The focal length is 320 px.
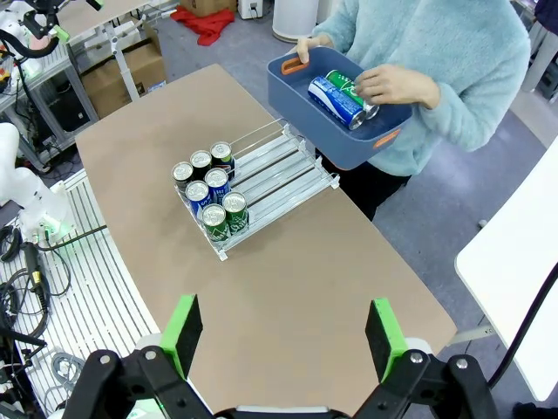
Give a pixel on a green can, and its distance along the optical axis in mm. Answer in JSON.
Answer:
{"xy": [349, 85], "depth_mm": 666}

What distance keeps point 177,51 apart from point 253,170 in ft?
7.343

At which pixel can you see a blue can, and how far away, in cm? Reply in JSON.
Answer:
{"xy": [329, 95], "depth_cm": 66.7}

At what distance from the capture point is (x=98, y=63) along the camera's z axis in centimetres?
176.1

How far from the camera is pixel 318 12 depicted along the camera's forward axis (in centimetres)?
240.7

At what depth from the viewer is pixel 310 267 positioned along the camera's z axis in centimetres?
75.2

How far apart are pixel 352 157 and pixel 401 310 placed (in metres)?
0.390

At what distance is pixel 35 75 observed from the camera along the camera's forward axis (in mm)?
1266

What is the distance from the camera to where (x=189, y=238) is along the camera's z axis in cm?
77.3

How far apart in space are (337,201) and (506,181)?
2.070 meters

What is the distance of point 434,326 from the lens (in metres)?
0.695

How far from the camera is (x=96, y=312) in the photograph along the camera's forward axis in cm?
79.6

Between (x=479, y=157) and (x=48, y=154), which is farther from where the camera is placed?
(x=479, y=157)

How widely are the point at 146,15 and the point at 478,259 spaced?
3.615 metres

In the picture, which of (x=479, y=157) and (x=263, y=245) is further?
(x=479, y=157)

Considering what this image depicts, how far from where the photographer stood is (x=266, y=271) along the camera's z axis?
74.4 centimetres

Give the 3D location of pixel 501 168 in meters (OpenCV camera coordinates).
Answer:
(1.824, -0.397, 2.080)

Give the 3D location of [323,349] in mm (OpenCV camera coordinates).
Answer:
(105, 300, 668)

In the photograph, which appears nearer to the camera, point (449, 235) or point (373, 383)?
point (373, 383)
